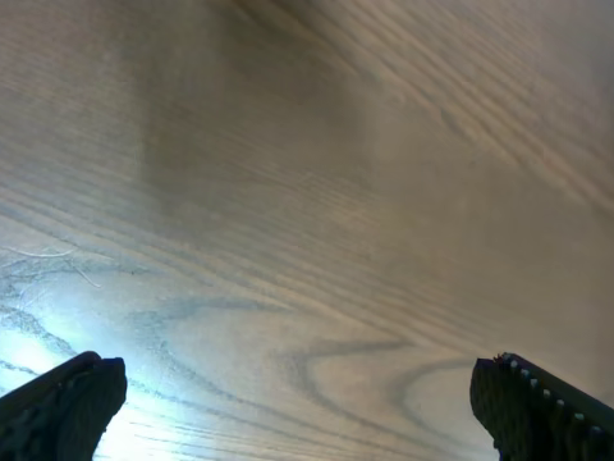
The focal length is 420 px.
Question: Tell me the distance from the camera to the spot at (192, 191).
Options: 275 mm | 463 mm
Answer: 275 mm

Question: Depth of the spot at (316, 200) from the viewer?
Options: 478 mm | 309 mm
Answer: 309 mm

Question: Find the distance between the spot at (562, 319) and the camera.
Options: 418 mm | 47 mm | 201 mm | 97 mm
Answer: 418 mm

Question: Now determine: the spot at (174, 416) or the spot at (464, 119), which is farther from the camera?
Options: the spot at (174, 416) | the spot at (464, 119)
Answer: the spot at (464, 119)

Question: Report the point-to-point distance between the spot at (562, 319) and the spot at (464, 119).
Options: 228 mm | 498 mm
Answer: 228 mm

